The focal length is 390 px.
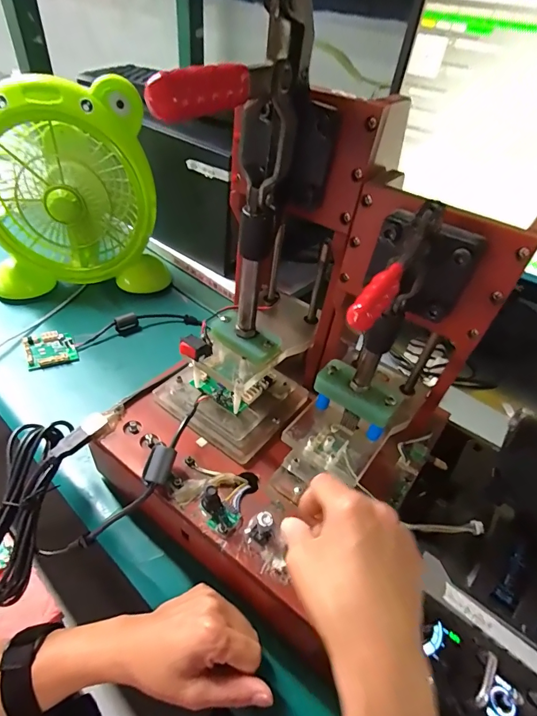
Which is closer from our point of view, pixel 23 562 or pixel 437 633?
pixel 437 633

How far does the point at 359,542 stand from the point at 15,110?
0.58 metres

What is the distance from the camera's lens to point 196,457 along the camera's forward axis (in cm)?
32.6

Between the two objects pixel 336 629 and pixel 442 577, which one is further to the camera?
pixel 442 577

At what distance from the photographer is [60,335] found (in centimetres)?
51.6

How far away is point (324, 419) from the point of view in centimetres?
32.7

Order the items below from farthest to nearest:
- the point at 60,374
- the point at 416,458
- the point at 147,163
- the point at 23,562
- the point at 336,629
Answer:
the point at 147,163, the point at 60,374, the point at 416,458, the point at 23,562, the point at 336,629

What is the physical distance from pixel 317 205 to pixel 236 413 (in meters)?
0.17

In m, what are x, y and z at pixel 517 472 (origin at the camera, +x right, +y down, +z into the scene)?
(0.201, 0.094, 0.320)

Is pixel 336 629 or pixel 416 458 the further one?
pixel 416 458

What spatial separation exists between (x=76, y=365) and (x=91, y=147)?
1.110 feet

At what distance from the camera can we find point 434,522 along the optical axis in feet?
1.01

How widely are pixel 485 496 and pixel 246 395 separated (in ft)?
0.71

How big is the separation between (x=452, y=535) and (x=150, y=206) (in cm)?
55.1

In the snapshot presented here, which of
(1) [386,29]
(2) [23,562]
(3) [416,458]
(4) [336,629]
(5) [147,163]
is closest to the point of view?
(4) [336,629]

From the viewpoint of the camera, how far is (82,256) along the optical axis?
0.66 metres

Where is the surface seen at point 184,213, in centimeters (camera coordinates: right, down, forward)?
(-12.8, -21.5, 59.8)

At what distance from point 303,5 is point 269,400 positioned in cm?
26.6

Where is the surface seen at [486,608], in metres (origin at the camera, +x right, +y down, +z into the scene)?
(0.153, 0.176, 0.270)

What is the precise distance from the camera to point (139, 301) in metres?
0.60

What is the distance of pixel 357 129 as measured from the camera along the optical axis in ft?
0.79

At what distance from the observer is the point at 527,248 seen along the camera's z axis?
22.2 cm

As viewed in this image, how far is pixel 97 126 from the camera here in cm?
50.1
